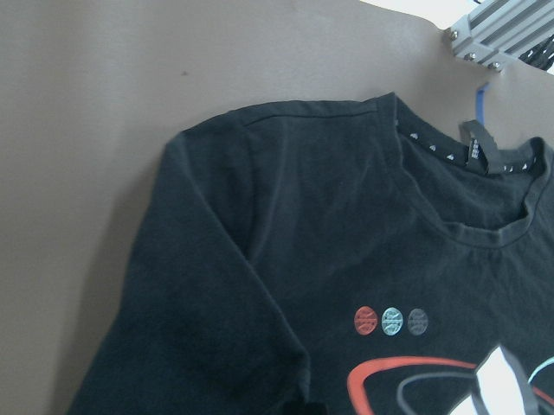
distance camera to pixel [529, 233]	0.36 m
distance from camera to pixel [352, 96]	0.33 m
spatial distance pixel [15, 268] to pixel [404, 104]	0.30 m
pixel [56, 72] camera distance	0.24 m
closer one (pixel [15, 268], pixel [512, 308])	pixel [15, 268]
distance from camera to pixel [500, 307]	0.33 m
